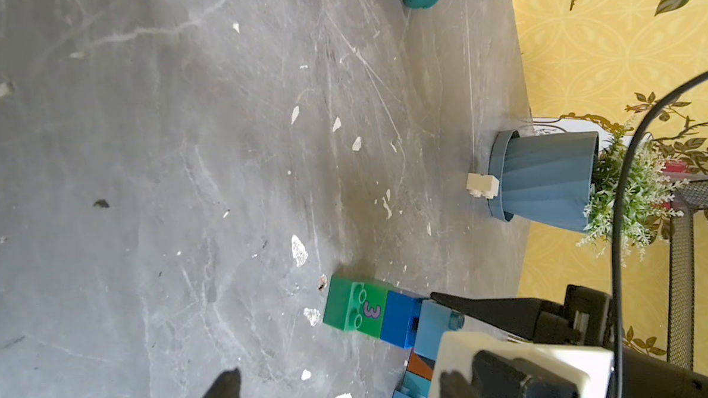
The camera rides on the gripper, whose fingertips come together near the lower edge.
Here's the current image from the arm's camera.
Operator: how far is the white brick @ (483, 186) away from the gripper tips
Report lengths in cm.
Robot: 44.3
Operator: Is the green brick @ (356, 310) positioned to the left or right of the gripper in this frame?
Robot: right
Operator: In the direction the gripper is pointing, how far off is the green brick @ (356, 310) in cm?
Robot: 14.4
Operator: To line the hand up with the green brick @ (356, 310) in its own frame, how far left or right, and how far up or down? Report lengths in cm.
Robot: right: 1.6; down: 12.1
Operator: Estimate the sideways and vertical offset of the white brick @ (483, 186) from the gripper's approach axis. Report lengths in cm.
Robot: right: 18.6; down: 15.4
